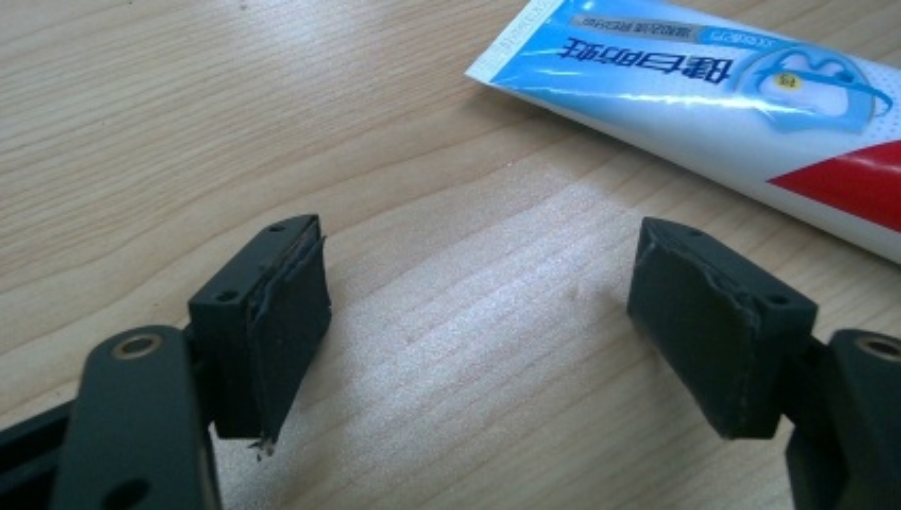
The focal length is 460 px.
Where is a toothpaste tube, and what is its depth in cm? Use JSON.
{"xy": [761, 109], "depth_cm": 10.3}
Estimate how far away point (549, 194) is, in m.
0.121
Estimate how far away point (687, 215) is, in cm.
11.9
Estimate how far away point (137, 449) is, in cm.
4.8
